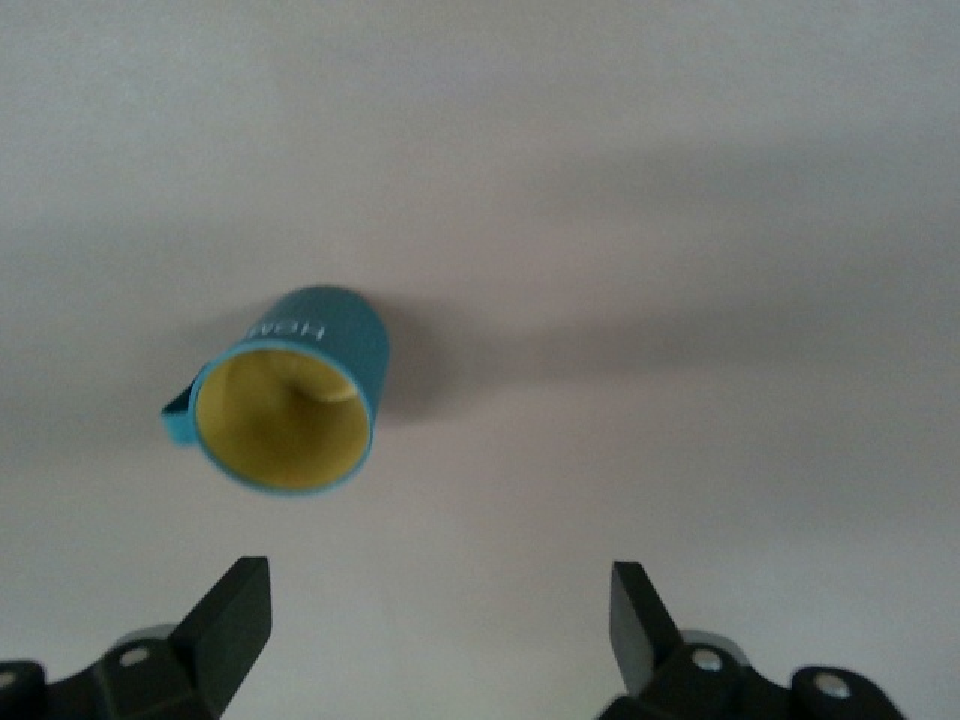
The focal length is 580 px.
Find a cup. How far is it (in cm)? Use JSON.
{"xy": [294, 407], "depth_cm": 34.9}
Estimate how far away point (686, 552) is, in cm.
42.5
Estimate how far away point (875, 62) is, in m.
0.29
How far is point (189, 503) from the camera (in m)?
0.39
